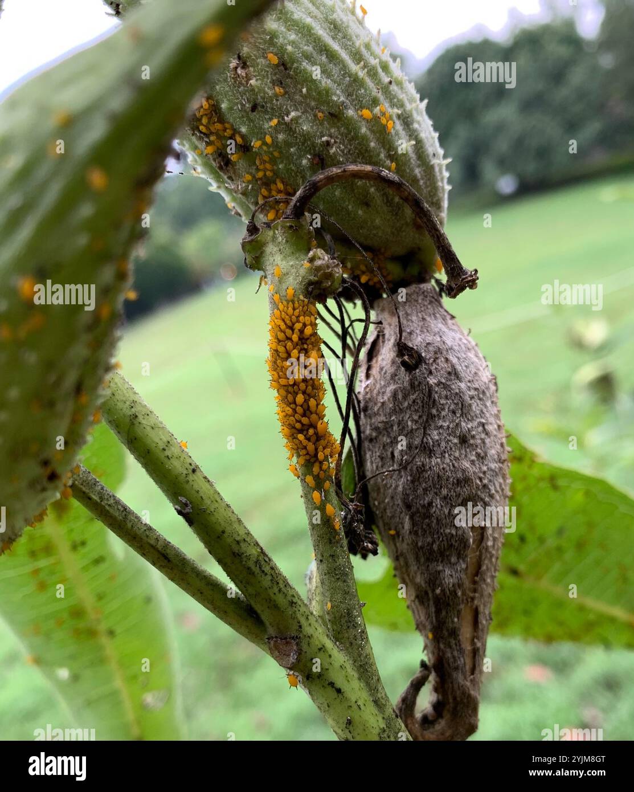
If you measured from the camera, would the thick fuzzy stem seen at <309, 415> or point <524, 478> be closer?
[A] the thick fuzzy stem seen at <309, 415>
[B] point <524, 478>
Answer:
A
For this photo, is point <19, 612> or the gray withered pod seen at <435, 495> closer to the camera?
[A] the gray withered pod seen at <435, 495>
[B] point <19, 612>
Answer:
A
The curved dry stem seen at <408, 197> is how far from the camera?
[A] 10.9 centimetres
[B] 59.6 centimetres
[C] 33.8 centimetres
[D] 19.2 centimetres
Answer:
D
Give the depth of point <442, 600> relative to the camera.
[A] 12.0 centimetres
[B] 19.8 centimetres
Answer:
B
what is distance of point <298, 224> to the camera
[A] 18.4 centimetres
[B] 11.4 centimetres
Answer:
A
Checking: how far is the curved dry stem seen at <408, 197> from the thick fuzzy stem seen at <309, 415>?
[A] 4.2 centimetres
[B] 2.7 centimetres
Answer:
A
